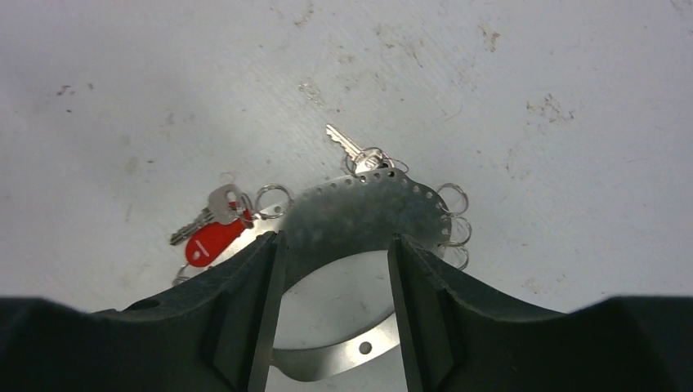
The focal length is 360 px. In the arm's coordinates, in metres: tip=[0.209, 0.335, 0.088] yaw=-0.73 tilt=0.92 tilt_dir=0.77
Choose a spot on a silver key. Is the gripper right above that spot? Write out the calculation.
Silver key: at (346, 144)
Spot straight below the gripper: (325, 228)
Gap right in the picture ≈ 0.014 m
Gap up in the picture ≈ 0.056 m
Picture right, in the arm's axes = (cos(yaw), sin(yaw)) = (cos(-0.73), sin(-0.73)) = (0.745, -0.667)
Picture up, in the arm's axes = (-sin(yaw), cos(yaw)) = (0.667, 0.745)
Move = gap right × picture right + gap up × picture up = 0.014 × (0.745, -0.667) + 0.056 × (0.667, 0.745) = (0.048, 0.032) m
New position = tip + move = (0.209, 0.335) + (0.048, 0.032) = (0.257, 0.367) m
Distance to move = √(0.048² + 0.032²) = 0.058 m
Lined up (within 0.02 m)? 0.058 ≥ 0.02, so no
